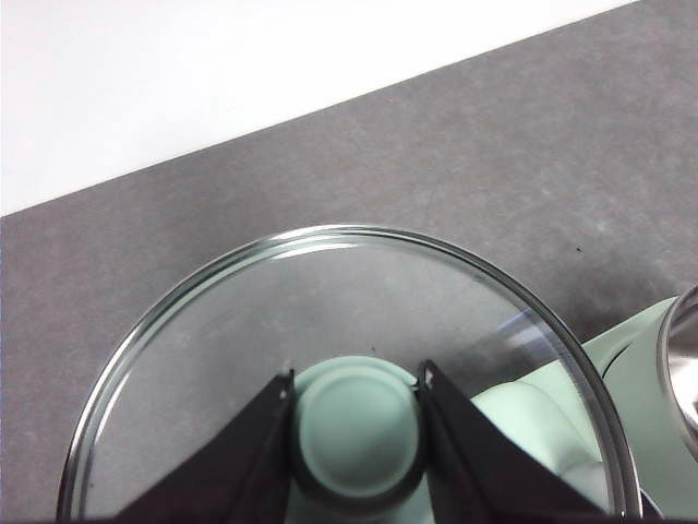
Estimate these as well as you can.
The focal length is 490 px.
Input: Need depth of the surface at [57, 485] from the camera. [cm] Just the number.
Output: 35.4
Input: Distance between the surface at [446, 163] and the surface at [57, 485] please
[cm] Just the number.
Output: 44.6
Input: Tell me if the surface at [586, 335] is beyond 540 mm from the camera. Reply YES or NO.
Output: NO
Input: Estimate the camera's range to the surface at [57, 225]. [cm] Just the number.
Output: 47.7
